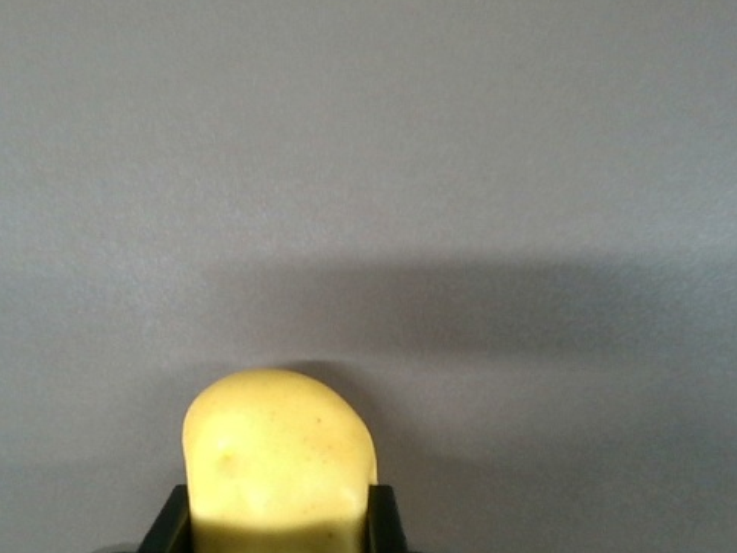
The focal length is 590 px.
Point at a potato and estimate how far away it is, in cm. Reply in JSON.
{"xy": [279, 474], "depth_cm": 14.0}
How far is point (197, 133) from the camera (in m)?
0.178
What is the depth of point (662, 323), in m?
0.172
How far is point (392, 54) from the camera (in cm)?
17.3
